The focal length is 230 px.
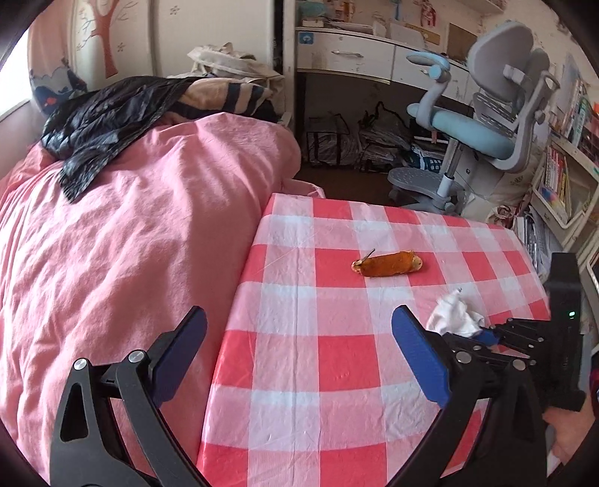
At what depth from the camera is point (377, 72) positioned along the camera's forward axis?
72.8cm

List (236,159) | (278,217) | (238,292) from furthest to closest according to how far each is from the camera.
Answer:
(236,159)
(278,217)
(238,292)

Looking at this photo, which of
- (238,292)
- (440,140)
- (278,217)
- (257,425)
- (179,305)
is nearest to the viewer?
(257,425)

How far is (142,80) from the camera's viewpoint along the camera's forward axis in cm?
45.9

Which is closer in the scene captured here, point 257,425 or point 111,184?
point 257,425

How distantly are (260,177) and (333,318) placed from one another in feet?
0.80

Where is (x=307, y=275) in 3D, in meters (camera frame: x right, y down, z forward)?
(0.010, 0.034, 0.247)

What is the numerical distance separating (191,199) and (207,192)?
0.100 ft

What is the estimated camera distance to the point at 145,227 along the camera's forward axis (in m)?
0.21

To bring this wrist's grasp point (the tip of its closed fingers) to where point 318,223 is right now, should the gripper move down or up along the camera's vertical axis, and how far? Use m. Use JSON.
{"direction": "up", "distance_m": 0.062}

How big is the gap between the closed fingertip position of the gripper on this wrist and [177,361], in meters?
0.07

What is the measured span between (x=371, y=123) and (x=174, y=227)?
1369 millimetres

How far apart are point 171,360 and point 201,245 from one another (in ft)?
0.55

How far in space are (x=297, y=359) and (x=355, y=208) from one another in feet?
0.75

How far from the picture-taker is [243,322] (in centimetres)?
20.1

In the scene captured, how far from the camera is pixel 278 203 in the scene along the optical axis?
0.33 m

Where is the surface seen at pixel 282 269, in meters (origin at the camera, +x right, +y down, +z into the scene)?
(-0.017, 0.028, 0.249)

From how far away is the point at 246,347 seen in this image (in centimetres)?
18.6

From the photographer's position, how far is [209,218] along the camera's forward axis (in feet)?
0.82

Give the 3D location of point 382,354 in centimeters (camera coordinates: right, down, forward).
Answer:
(7.9, 10.3, 18.7)

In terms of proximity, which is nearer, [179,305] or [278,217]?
[179,305]

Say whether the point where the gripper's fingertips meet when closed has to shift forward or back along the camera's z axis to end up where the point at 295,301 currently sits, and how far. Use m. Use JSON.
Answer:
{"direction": "forward", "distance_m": 0.093}

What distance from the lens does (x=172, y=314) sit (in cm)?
17.7

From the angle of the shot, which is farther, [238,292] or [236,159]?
[236,159]

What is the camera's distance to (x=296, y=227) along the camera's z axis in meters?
0.30

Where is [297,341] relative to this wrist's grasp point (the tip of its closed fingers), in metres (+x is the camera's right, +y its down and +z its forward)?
(0.000, 0.053, 0.065)

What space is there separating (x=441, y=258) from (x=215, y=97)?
21.91 inches
